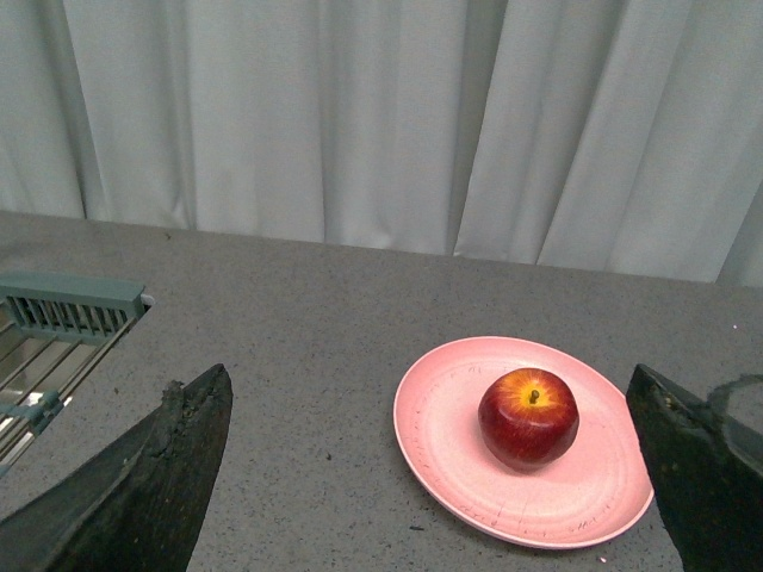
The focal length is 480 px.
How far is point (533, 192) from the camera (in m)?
0.670
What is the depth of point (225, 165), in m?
0.691
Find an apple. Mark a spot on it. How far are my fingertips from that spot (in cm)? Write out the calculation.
Where the fingertips would meet: at (429, 379), depth ≈ 10.2 cm
Apple: at (528, 416), depth ≈ 37.4 cm
Ahead = object depth − fingertip depth = 37.4 − 10.2 = 27.2 cm
Right of the fingertips ≈ 10.6 cm
Down from the fingertips ≈ 7.9 cm
Distance = √(ahead² + right² + down²) = √(27.2² + 10.6² + 7.9²) = 30.2 cm
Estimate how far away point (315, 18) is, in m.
0.575
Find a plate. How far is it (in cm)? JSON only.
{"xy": [587, 497], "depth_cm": 39.0}
